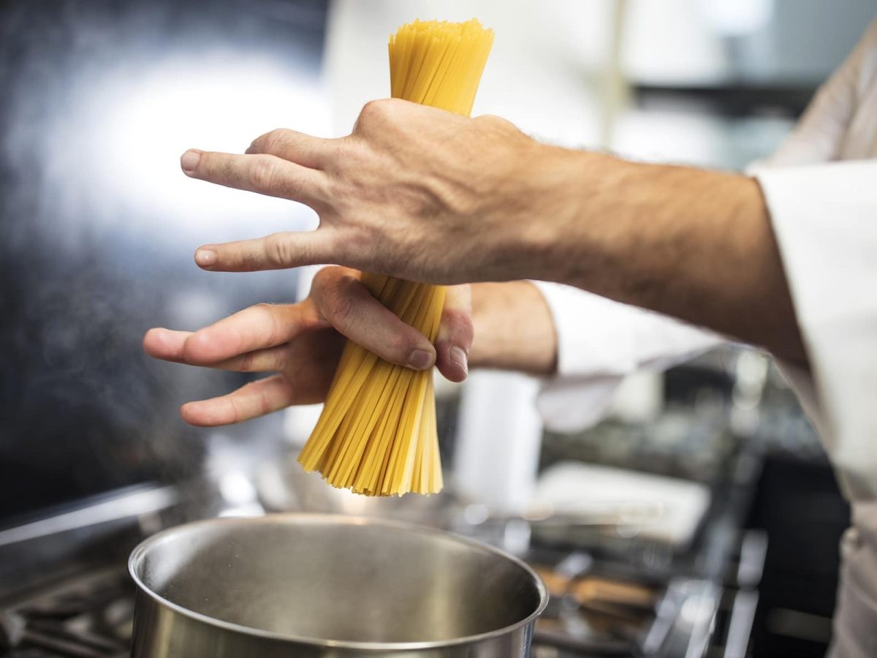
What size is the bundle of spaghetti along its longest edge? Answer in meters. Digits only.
0.263
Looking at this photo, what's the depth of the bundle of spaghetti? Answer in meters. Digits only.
0.755
